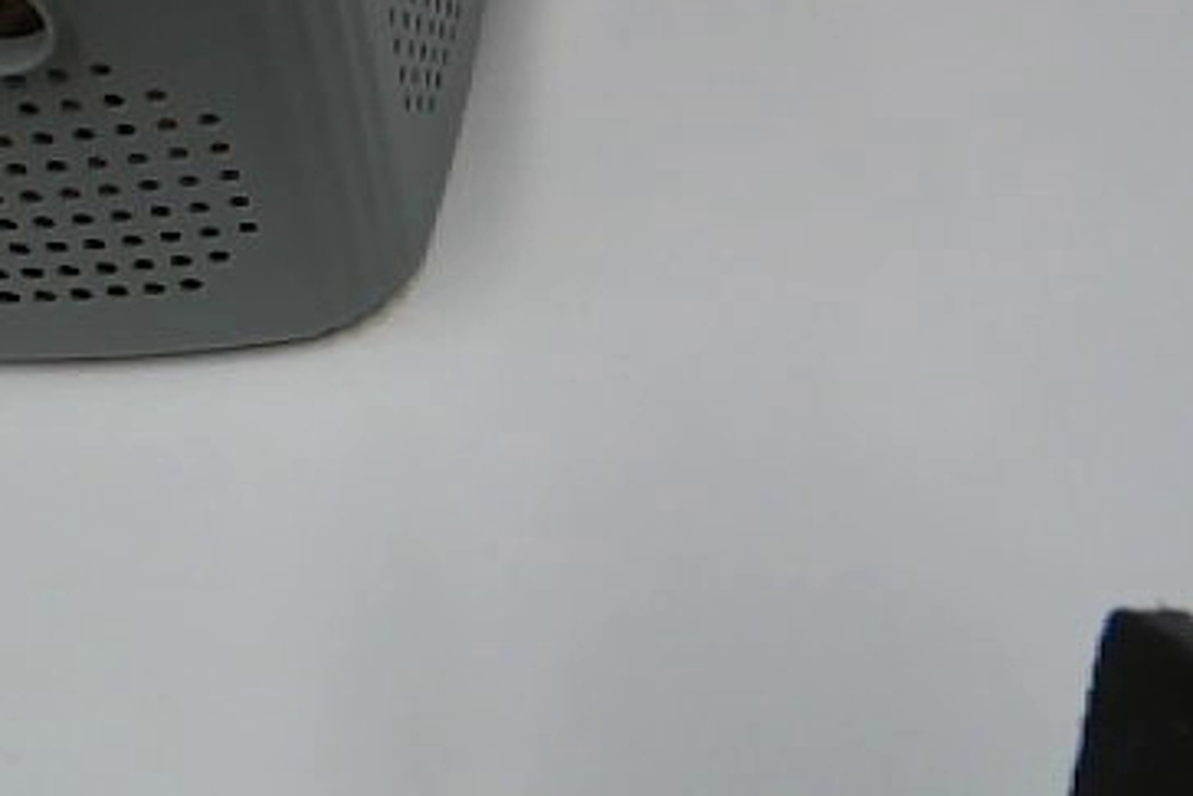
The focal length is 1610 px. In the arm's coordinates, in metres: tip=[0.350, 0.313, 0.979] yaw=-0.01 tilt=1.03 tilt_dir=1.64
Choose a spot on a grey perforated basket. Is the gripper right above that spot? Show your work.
Grey perforated basket: pixel (57, 152)
Spot straight below the gripper: below the picture
Offset right in the picture ≈ -0.112 m
Offset up in the picture ≈ 0.226 m
Picture right, in the arm's axes = (cos(yaw), sin(yaw)) = (cos(-0.01), sin(-0.01)) = (1.000, -0.010)
Picture up, in the arm's axes = (-sin(yaw), cos(yaw)) = (0.010, 1.000)
Move = offset right × picture right + offset up × picture up = -0.112 × (1.000, -0.010) + 0.226 × (0.010, 1.000) = (-0.110, 0.227) m
New position = tip + move = (0.350, 0.313) + (-0.110, 0.227) = (0.240, 0.540) m
Distance to move = √((-0.110)² + 0.227²) = 0.252 m
Lined up (within 0.02 m)? 0.252 ≥ 0.02, so no
